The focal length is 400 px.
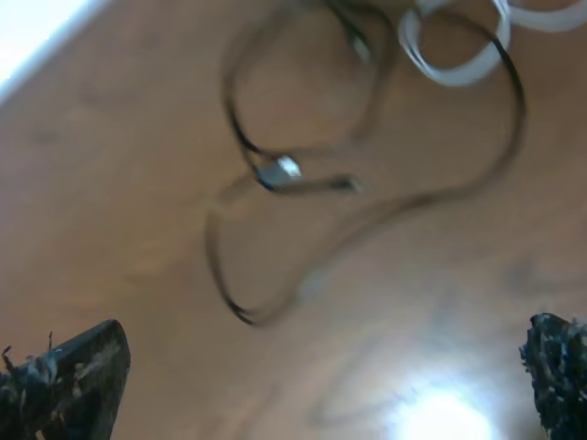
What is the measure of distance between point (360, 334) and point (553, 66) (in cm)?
29.8

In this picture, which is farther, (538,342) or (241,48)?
(241,48)

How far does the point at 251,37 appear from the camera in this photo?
0.445 metres

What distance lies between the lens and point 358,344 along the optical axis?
1.249 ft

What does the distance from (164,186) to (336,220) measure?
0.705 ft

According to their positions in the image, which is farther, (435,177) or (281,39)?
(281,39)

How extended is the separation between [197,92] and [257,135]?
97 mm

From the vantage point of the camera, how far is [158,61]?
19.34 inches

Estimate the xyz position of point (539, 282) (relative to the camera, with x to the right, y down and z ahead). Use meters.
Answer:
(0.211, 0.054, 0.324)

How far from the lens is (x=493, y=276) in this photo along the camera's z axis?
33.9 cm

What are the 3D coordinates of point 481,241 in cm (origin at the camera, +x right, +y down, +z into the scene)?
(16.8, 1.9, 34.4)

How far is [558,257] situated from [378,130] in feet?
0.642

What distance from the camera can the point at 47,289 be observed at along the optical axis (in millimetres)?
537

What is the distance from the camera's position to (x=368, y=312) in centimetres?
37.9

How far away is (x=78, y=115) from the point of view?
0.534 m

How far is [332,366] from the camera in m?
0.389

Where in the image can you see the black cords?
(339, 183)

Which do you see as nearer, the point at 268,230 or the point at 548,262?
the point at 548,262
